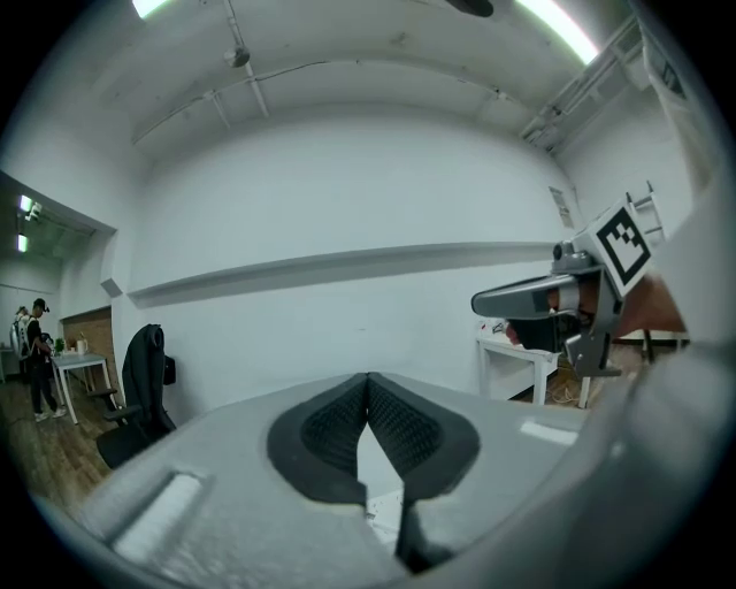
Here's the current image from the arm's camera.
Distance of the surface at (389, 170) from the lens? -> Roughly 1147 millimetres.
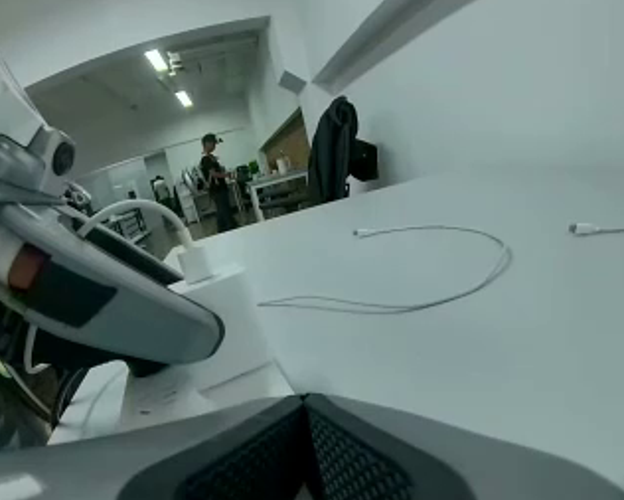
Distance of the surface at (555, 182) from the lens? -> Roughly 486 millimetres.
